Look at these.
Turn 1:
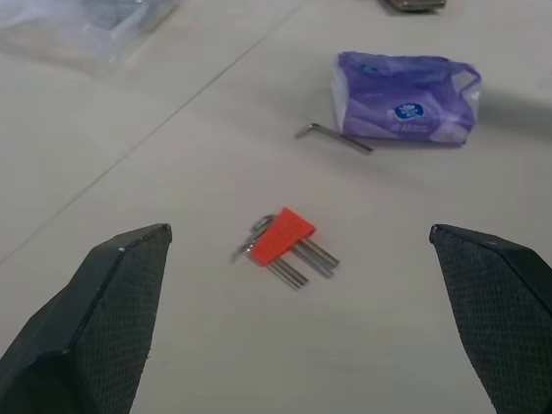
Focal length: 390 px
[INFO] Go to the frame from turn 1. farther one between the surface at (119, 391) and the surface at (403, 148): the surface at (403, 148)
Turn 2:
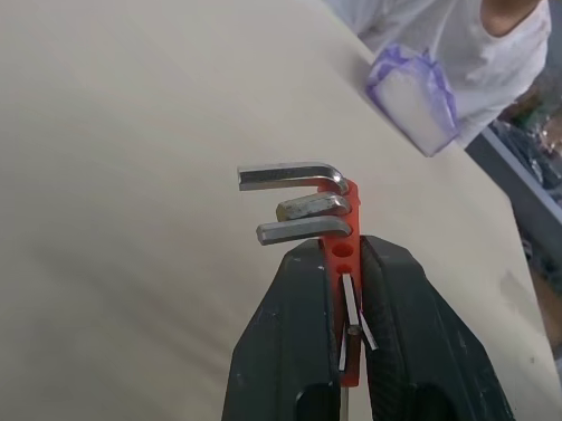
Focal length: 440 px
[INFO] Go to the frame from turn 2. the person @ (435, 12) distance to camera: 77 centimetres
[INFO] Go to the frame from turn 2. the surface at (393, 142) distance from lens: 39 centimetres
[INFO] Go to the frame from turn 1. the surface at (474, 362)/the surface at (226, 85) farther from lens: the surface at (226, 85)
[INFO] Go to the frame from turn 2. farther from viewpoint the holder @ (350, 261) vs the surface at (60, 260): the surface at (60, 260)
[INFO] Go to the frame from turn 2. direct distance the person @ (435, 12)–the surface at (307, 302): 84 centimetres
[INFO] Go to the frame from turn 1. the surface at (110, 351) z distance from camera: 7 centimetres
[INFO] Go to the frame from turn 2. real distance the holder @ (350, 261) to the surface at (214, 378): 6 centimetres
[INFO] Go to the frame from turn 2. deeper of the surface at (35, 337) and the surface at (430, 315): the surface at (35, 337)
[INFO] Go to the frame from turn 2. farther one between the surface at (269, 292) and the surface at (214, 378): the surface at (214, 378)
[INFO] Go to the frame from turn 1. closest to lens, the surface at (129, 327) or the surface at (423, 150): the surface at (129, 327)
